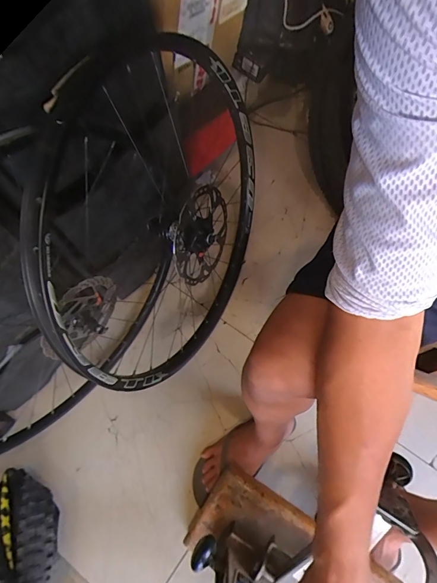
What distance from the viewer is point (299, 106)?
111.3cm

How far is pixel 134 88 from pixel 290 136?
64.8 cm

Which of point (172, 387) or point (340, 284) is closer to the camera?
point (340, 284)

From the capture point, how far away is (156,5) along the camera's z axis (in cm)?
54.7

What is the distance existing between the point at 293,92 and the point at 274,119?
0.130 meters

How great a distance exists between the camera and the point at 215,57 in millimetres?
600

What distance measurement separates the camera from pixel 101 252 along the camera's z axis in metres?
0.671

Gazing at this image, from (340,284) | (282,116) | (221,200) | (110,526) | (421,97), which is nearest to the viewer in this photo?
(421,97)

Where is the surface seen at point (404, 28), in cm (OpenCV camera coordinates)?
(9.1, -12.8, 17.4)

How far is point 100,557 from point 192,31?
3.418 feet

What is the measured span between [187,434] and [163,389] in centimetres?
11.3

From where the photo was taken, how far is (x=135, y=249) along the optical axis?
759 millimetres

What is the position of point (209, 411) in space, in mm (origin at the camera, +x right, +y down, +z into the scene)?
(-21, 278, 823)

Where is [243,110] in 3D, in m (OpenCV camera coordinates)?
(0.050, -0.365, 0.717)

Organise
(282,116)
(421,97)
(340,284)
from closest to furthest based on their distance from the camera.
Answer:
1. (421,97)
2. (340,284)
3. (282,116)

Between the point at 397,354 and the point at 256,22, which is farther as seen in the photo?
the point at 256,22

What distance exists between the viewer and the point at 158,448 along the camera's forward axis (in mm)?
788

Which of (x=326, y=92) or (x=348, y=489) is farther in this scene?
(x=326, y=92)

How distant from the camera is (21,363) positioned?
0.714 metres

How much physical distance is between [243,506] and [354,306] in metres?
0.554

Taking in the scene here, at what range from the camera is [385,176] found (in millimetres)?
228

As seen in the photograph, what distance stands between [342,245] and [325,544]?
263 millimetres

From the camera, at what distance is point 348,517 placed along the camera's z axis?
30.5 centimetres
